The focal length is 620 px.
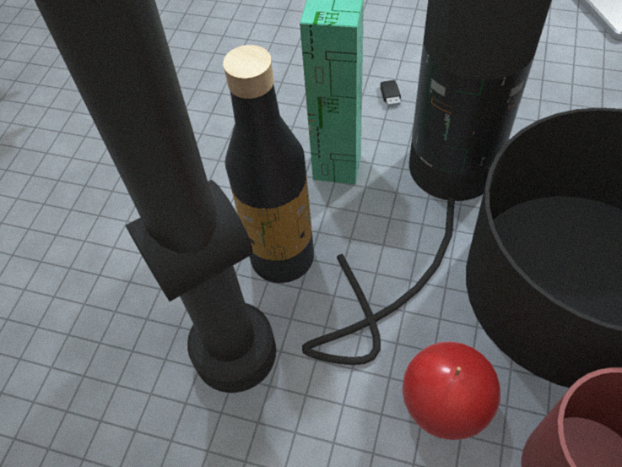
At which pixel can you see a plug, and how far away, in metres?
[390, 93], 0.677 metres

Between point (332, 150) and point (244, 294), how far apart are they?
15.7 cm

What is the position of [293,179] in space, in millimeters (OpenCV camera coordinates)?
(-13, -39, 453)

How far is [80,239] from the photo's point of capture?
1.978 feet

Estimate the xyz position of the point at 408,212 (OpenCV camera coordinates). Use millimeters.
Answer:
(94, -20, 599)

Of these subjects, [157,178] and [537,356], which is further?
[537,356]

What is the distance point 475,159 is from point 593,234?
0.431ft

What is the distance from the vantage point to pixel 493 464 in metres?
0.468

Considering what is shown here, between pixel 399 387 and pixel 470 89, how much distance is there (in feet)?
0.796

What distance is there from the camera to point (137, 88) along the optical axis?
0.800ft

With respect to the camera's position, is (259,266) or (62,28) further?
(259,266)

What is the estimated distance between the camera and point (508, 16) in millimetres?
427

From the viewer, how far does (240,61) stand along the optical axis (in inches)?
15.28

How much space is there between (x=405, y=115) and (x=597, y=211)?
0.704 feet

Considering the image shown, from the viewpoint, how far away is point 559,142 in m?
0.531

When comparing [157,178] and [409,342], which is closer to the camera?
[157,178]

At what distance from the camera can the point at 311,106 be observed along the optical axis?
54.0 centimetres

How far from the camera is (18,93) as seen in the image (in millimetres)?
722

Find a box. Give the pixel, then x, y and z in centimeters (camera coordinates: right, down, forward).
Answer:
[333,83], at (1.9, -12.4, 51.3)

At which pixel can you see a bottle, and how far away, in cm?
(267, 171), 43.9 cm
